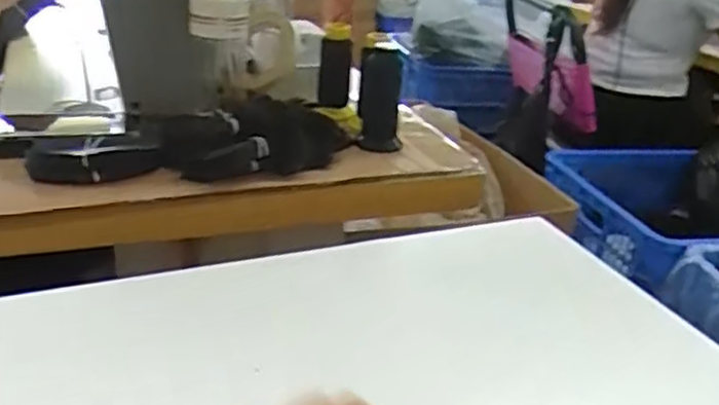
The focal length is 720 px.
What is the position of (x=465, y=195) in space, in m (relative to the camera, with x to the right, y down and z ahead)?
(0.122, -0.008, 0.828)

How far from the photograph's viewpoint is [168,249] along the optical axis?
0.751 metres

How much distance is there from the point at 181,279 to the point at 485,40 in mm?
1328

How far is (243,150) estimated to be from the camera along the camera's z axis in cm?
73.5

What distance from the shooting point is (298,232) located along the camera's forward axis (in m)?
0.802

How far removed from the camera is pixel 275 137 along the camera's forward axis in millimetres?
768

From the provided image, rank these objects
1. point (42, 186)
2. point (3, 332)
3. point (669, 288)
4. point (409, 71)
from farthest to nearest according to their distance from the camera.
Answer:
point (409, 71), point (669, 288), point (42, 186), point (3, 332)

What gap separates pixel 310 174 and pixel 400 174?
10.7 cm

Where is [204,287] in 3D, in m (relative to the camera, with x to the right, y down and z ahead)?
(-0.135, 0.074, 0.630)

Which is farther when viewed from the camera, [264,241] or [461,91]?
[461,91]

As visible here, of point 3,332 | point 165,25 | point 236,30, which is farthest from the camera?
point 165,25

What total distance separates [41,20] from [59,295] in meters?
0.910

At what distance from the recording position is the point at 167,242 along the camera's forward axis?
747mm

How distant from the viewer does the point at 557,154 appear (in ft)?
4.514

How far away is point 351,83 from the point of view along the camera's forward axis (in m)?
0.937

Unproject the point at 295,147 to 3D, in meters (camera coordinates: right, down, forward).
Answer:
(-0.070, -0.060, 0.786)

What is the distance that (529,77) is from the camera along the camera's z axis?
167.0 cm

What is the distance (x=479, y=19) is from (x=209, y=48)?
3.333ft

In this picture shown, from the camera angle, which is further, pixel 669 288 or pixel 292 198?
pixel 669 288

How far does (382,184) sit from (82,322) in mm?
337

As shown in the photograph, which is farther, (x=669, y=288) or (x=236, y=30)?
(x=669, y=288)

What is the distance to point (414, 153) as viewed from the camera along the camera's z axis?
86.8 cm

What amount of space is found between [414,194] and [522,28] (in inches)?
38.31
